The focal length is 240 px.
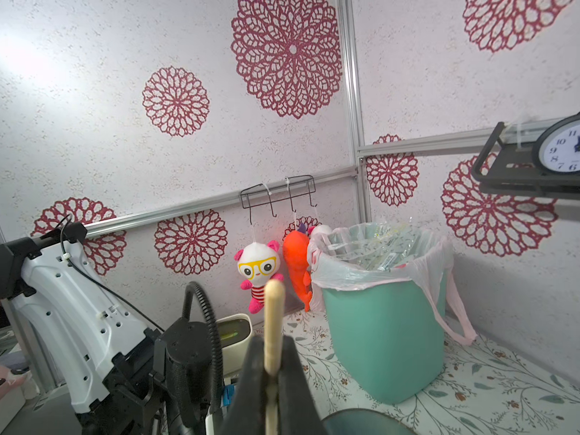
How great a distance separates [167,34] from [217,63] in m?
0.135

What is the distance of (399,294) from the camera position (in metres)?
0.396

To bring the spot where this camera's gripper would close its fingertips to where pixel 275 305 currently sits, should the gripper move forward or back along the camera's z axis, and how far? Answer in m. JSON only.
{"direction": "back", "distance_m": 0.027}

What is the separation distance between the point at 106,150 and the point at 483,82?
0.868 meters

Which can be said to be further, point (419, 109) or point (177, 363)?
point (419, 109)

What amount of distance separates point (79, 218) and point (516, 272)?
40.07 inches

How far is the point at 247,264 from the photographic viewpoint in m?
0.685

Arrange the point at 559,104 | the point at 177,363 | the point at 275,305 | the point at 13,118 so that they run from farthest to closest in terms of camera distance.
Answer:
the point at 13,118, the point at 559,104, the point at 177,363, the point at 275,305

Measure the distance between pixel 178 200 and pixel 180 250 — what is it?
0.454ft

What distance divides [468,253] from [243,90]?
714 millimetres

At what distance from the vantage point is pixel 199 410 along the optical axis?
0.259 meters

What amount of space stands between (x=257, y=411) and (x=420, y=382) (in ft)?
1.761

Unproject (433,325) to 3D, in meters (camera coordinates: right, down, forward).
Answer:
(0.247, 0.175, 0.444)

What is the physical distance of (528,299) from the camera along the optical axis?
536 millimetres

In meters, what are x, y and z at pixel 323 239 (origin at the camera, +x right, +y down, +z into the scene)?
(0.073, 0.047, 0.558)

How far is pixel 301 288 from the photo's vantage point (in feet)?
2.509

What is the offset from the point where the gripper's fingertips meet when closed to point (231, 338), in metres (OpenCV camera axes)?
(-0.141, 0.234, 0.509)

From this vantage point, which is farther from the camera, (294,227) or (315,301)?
(294,227)

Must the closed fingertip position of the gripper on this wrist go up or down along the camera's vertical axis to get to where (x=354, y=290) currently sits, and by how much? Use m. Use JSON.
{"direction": "down", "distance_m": 0.060}

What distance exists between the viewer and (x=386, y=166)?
79.3cm

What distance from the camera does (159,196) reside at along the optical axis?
0.653m

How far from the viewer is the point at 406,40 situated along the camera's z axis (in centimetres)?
63.3

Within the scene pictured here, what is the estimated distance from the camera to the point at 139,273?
665 millimetres

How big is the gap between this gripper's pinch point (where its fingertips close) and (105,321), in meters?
0.328

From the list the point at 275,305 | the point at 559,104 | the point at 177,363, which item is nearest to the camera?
the point at 275,305

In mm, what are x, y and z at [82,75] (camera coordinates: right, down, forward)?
(-505, -321, 546)

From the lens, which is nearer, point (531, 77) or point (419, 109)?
point (531, 77)
